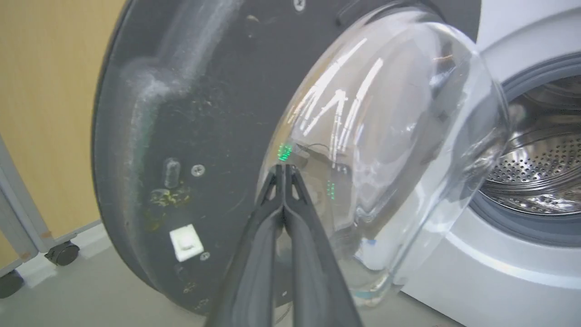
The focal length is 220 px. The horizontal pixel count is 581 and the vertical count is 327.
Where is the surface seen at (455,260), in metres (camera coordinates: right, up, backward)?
(0.378, -0.232, -0.483)

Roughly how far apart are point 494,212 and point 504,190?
0.164ft

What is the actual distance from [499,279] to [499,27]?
1.616 feet

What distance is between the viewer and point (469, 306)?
1.646 ft

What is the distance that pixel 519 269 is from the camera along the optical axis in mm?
423

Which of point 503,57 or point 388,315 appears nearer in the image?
point 503,57

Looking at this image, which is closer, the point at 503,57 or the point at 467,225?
the point at 503,57

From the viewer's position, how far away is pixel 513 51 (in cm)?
33.3

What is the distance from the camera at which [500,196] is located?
1.389ft

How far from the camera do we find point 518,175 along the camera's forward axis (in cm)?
40.1

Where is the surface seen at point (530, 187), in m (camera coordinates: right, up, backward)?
(0.460, -0.056, -0.394)

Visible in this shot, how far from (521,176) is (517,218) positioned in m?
0.089

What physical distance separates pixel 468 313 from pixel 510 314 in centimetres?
8.7

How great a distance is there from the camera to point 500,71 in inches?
13.82

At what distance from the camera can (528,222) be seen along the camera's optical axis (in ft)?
1.339

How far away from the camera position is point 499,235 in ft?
1.414

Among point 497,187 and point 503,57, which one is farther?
point 497,187
